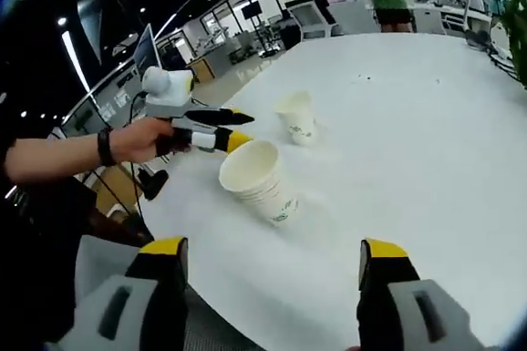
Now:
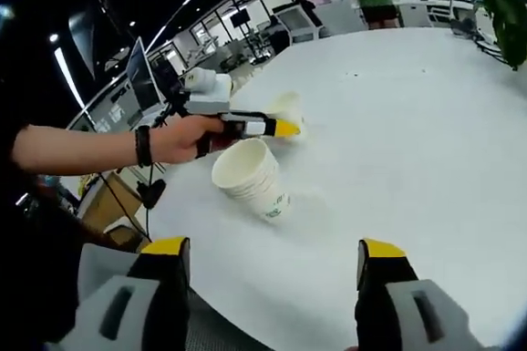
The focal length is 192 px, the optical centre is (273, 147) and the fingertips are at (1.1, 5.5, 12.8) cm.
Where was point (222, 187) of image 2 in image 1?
[230, 190]
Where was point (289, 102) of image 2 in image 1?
[300, 103]
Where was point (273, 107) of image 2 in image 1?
[284, 106]
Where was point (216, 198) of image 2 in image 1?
[220, 196]
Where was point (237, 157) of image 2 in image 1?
[247, 159]
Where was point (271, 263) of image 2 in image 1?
[274, 267]
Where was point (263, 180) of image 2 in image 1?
[272, 186]
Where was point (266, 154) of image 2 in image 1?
[278, 158]
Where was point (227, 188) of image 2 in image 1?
[235, 191]
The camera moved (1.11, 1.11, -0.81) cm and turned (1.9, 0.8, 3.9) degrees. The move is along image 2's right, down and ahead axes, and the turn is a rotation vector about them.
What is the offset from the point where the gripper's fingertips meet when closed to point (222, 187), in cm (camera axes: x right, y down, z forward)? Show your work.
Match in image 1: (230, 190)
Lens distortion: small
With the camera's turn undone = (230, 190) rotated by (-1.9, -0.8, -3.9) degrees = (230, 200)
Parallax in y = 200 − 187 = 13 px
Pixels from centre = 200 − 147 = 53 px
Depth = (focal length × move down − pixels from centre × move ahead) / parallax = (192 × 1.11 − 53 × (-0.81)) / 13 = (213.12 − (-42.93)) / 13 = 256.05 / 13 = 19.7 cm
Right of the camera ≈ -5.4 cm
Down from the camera ≈ 4.3 cm
Offset = (right, down, depth) − fingertips = (-5.4, 4.3, 19.7) − (1.1, 5.5, 12.8) = (-6.5, -1.2, 6.9) cm
Between the fingers? no
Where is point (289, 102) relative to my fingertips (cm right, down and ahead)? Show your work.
Match in image 1: (300, 103)
Lens distortion: small
With the camera's turn undone = (300, 103) rotated by (-1.9, -0.8, -3.9) degrees = (294, 108)
Parallax in y = 108 − 102 = 6 px, too small to triangulate
Depth by eye ≈ 33.4 cm
Right of the camera ≈ 2.9 cm
Down from the camera ≈ -8.0 cm
Offset = (right, down, depth) − fingertips = (2.9, -8.0, 33.4) − (1.1, 5.5, 12.8) = (1.8, -13.5, 20.6) cm
Between the fingers? no
